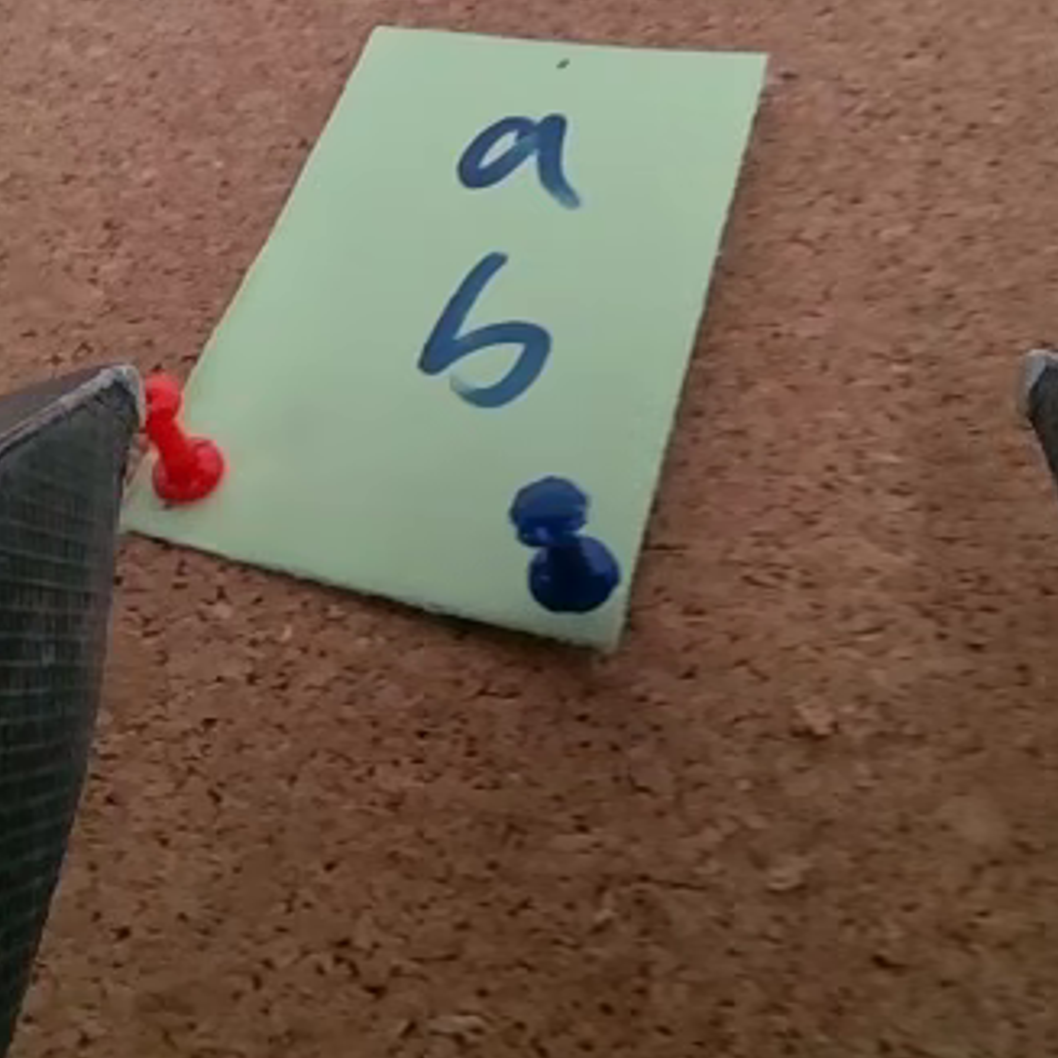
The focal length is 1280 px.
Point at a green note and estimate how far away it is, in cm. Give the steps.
Pixel: (477, 331)
Opposite edges: (266, 248), (686, 356)
Apparent span = sqrt((686 - 266)**2 + (356 - 248)**2) = 434 px
True span ~ 5.1 cm
Distance from the camera = focal length * true span / apparent span = 1280 * 5.1 / 434 = 15.0 cm
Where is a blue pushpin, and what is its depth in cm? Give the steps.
Pixel: (567, 548)
Opposite edges: (531, 487), (589, 610)
Apparent span = sqrt((589 - 531)**2 + (610 - 487)**2) = 136 px
True span ~ 1.3 cm
Distance from the camera = focal length * true span / apparent span = 1280 * 1.3 / 136 = 12.2 cm
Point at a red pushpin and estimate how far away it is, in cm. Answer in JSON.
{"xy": [173, 451], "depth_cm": 12.9}
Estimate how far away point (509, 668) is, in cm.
11.7
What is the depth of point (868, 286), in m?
0.138
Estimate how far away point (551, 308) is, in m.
0.141
